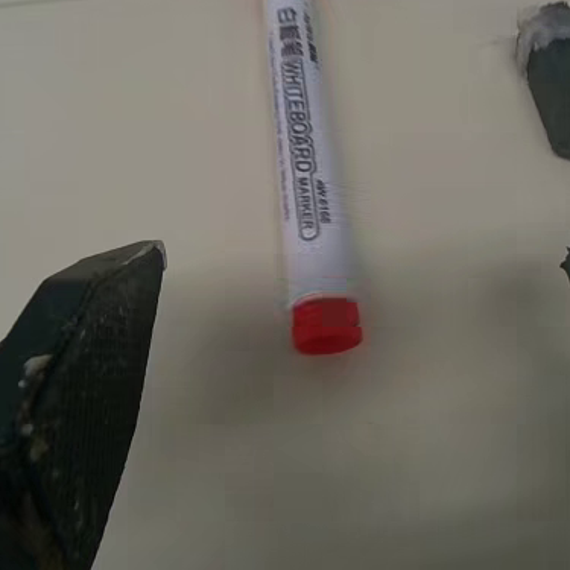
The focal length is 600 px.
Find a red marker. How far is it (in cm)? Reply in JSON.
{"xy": [319, 266], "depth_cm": 12.5}
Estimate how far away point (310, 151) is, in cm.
14.3
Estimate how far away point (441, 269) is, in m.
0.133
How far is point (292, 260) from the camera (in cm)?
12.8
